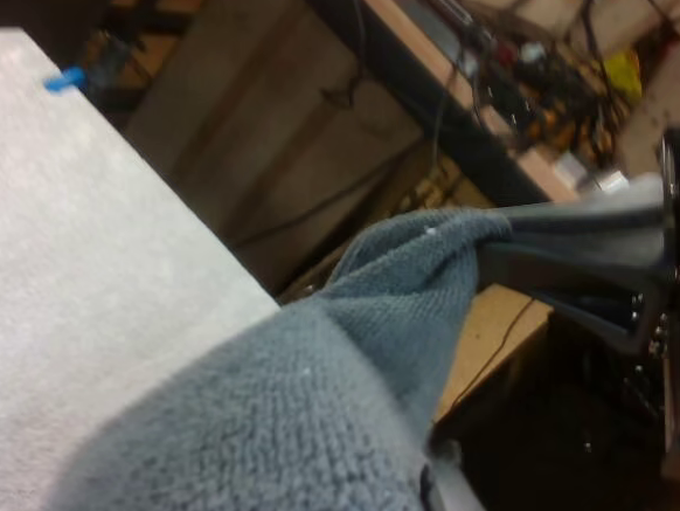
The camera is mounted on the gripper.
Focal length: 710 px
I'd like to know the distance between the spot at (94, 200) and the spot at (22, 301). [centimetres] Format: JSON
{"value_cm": 12}

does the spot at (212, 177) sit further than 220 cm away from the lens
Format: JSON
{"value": false}

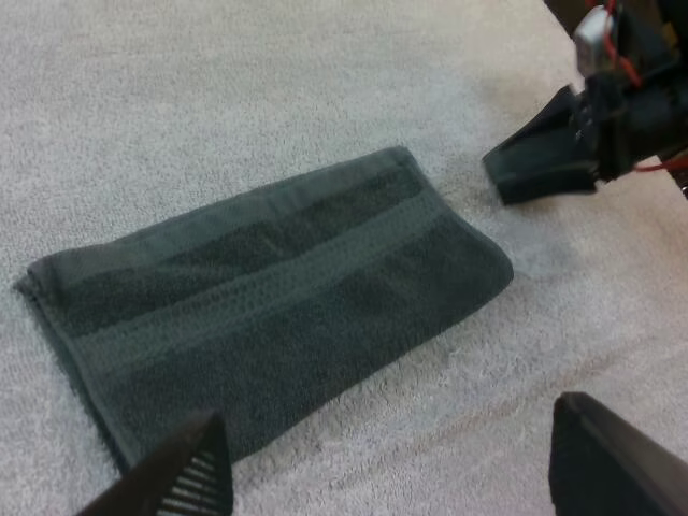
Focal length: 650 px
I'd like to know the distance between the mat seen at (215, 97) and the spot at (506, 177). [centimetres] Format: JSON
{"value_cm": 21}

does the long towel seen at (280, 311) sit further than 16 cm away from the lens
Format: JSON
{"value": true}

